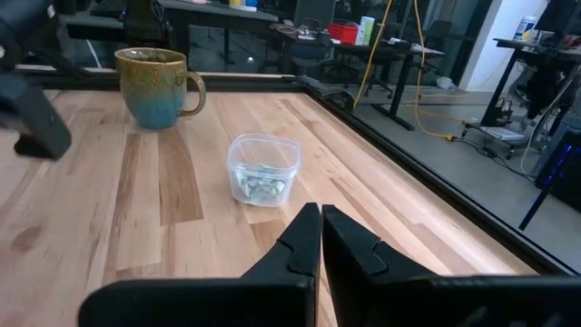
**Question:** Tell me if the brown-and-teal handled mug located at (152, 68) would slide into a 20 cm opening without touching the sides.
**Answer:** Yes.

